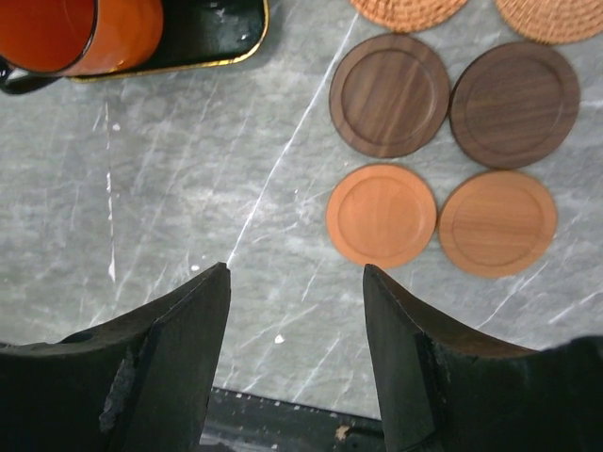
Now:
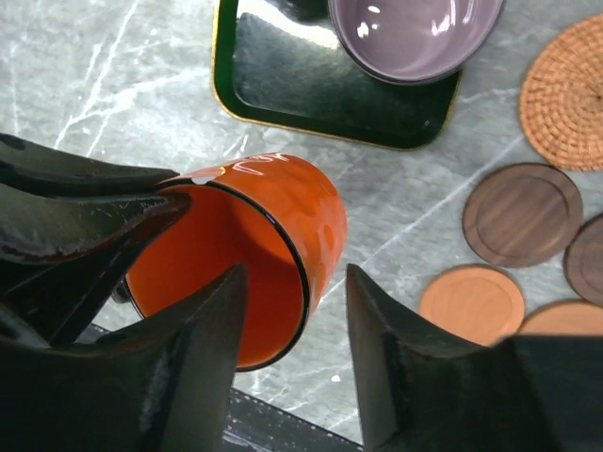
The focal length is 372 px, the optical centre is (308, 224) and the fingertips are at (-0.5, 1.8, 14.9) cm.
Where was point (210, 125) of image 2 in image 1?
[71, 105]
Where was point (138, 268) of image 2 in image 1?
out of view
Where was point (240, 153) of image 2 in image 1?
[107, 123]
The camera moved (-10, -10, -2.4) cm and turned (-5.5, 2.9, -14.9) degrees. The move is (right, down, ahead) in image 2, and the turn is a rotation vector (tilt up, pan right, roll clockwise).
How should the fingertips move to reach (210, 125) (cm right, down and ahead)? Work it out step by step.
Match in image 1: (71, 105)
Lens distortion: small
With the camera's turn undone = (71, 105) rotated by (5.5, -2.9, 14.9) degrees = (79, -5)
Disparity in x = 79 − 210 = -131 px
Pixels from centre = 79 − 308 = -229 px
Depth = (focal length × move right − pixels from centre × move ahead) ÷ disparity = (372 × (-10) − (-229) × (-2.4)) ÷ (-131) = (-3720 − 549.6) ÷ (-131) = -4269.6 ÷ (-131) = 32.6 cm
Right of the camera = (x − centre x) × depth ÷ focal length = (210 − 308) × 32.6 ÷ 372 = -8.6 cm
Down from the camera = (y − centre y) × depth ÷ focal length = (125 − 224) × 32.6 ÷ 372 = -8.7 cm
From the fingertips = (right, down, depth) − fingertips = (-8.6, -8.7, 32.6) − (-0.5, 1.8, 14.9) = (-8.1, -10.5, 17.7) cm
Would closing now pinch that exact spot? no
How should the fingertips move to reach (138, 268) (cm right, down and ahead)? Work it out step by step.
Match in image 1: out of view, so can't triangulate
Depth ≈ 16.9 cm
Right of the camera = (x − centre x) × depth ÷ focal length = (138 − 308) × 16.9 ÷ 372 = -7.7 cm
Down from the camera = (y − centre y) × depth ÷ focal length = (268 − 224) × 16.9 ÷ 372 = 2.0 cm
From the fingertips = (right, down, depth) − fingertips = (-7.7, 2.0, 16.9) − (-0.5, 1.8, 14.9) = (-7.2, 0.2, 2.0) cm
Would closing now pinch that exact spot? no
